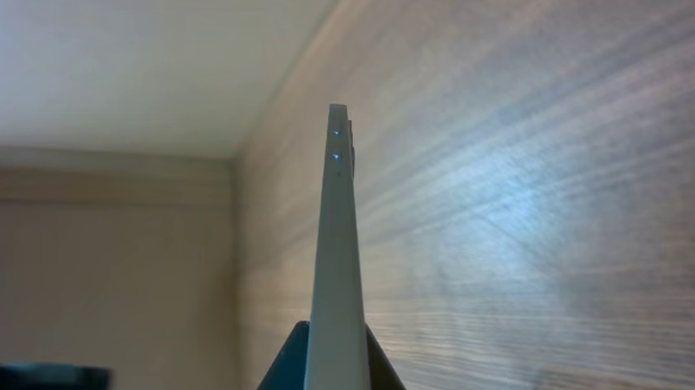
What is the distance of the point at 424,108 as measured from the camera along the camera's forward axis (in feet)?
1.00

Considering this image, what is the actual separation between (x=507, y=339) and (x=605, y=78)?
0.15 meters

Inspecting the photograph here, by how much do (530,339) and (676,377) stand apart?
0.07m

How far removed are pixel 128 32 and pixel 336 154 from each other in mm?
433

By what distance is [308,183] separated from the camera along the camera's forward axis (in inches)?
19.73

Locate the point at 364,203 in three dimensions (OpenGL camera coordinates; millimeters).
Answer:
(16, -8, -382)

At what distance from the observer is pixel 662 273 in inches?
6.61

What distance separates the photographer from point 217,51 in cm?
49.8

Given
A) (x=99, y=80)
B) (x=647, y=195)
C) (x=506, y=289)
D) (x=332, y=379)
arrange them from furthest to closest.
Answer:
(x=99, y=80)
(x=506, y=289)
(x=647, y=195)
(x=332, y=379)

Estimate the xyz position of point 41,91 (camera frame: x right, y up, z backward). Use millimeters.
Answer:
(-443, 150, -535)

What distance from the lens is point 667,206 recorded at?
0.548 feet

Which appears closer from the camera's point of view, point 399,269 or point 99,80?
point 399,269

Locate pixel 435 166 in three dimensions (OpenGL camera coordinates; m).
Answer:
(0.067, 0.021, -0.293)

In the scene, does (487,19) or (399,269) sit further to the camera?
(399,269)

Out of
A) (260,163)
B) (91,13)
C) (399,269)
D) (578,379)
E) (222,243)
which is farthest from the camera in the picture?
(222,243)

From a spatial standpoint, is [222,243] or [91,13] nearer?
[91,13]

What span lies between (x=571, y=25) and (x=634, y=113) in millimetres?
60

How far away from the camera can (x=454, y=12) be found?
27.9cm

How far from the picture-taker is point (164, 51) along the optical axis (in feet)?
1.59

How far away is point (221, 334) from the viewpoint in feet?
2.63

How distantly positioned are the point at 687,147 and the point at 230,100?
588 mm

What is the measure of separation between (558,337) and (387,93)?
234mm

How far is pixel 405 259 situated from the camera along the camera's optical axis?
32.1cm
